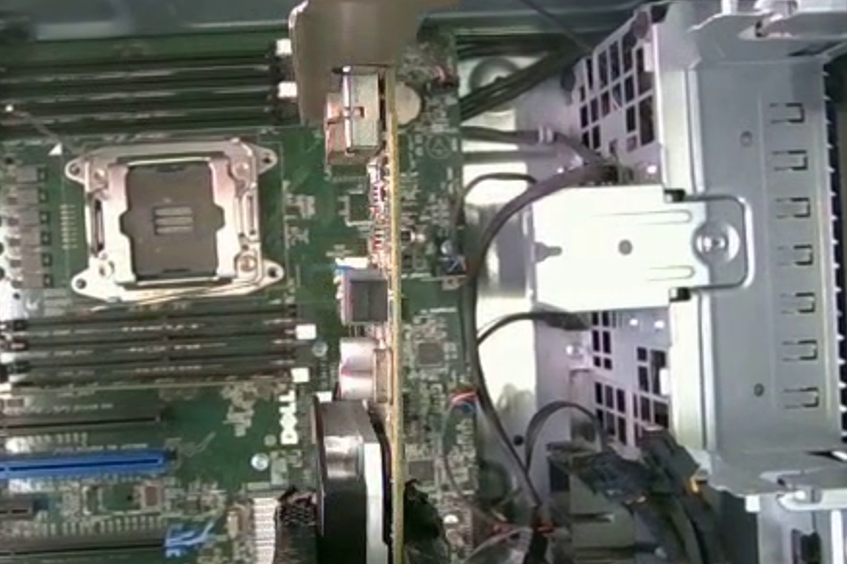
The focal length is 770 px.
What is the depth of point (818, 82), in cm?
30.1
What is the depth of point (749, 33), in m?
0.263
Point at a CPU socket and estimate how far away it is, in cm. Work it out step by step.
Position in the image: (171, 216)
Endpoints: (86, 226), (259, 217)
Apparent span = sqrt((259 - 86)^2 + (226 - 217)^2) = 173 px
True span: about 8.3 cm
Distance = focal length * true span / apparent span = 770 * 8.3 / 173 = 36.9 cm
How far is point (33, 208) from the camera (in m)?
0.369
